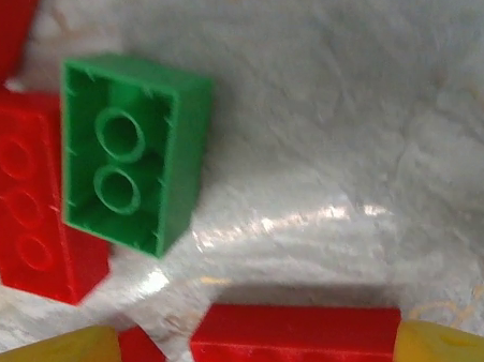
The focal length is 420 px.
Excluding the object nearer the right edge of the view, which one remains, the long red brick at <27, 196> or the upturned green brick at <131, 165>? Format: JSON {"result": "the long red brick"}
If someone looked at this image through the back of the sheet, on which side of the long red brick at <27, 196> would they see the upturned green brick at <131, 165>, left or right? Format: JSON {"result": "left"}
